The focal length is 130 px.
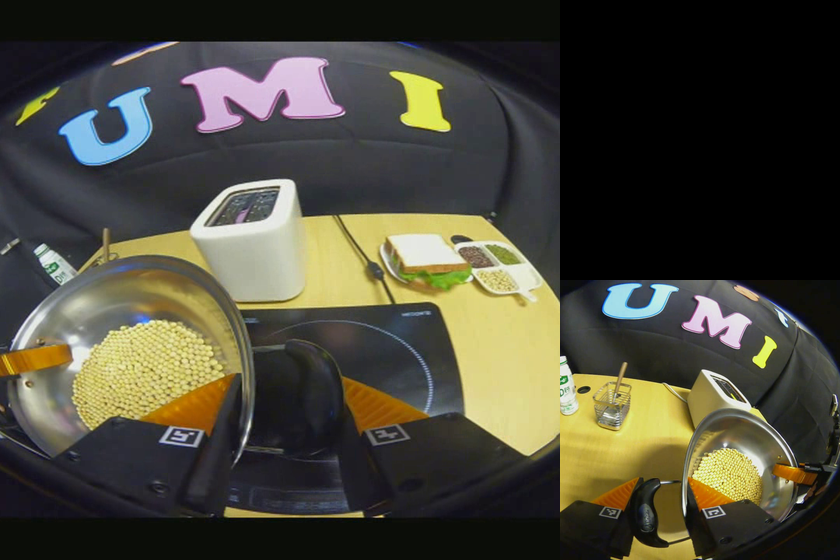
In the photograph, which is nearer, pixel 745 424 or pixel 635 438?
pixel 745 424

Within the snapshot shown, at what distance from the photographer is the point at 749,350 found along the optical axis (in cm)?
62.3

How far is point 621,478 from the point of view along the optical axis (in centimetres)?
19.8

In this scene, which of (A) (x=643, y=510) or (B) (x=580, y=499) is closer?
(A) (x=643, y=510)

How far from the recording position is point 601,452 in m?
0.209

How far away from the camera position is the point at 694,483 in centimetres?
11.2

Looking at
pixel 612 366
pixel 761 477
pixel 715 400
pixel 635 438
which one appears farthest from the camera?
pixel 612 366

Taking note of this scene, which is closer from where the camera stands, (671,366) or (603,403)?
(603,403)

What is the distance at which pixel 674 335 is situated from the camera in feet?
1.519

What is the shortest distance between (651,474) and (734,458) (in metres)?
0.180

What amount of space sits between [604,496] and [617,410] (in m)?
0.236

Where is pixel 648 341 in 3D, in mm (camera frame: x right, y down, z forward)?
(-208, -424, 445)

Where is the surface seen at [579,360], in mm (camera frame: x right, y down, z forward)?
(-542, -347, 319)

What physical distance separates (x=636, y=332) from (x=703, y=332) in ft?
1.053

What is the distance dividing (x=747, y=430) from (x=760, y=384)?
2.712ft

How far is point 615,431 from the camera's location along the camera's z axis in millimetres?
271

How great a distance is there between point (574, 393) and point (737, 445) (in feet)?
1.441

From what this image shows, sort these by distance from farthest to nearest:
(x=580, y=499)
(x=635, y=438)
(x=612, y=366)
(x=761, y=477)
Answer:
1. (x=612, y=366)
2. (x=635, y=438)
3. (x=761, y=477)
4. (x=580, y=499)

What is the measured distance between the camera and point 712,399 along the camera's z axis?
340mm

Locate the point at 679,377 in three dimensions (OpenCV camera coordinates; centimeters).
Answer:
(-10.2, -27.1, 65.7)

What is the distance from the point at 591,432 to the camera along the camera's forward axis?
8.98 inches

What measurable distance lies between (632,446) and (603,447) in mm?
75

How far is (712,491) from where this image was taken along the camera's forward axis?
99 mm
